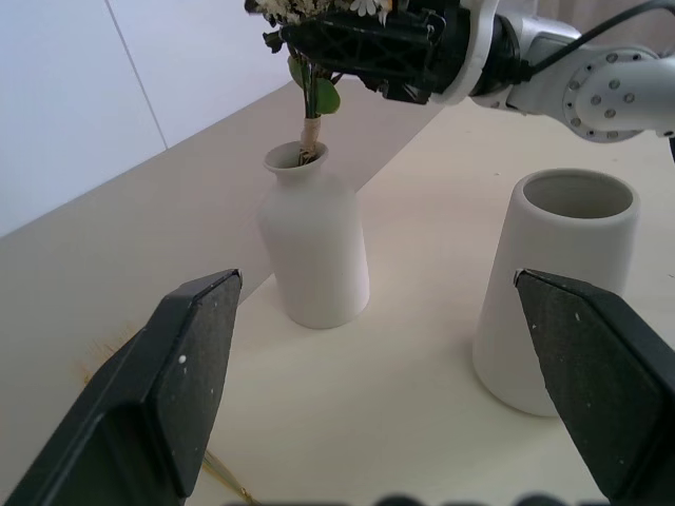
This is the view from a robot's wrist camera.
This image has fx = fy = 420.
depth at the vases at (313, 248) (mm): 307
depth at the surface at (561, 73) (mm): 241
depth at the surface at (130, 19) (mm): 654
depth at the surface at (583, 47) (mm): 233
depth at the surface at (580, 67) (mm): 236
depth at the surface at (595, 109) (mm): 241
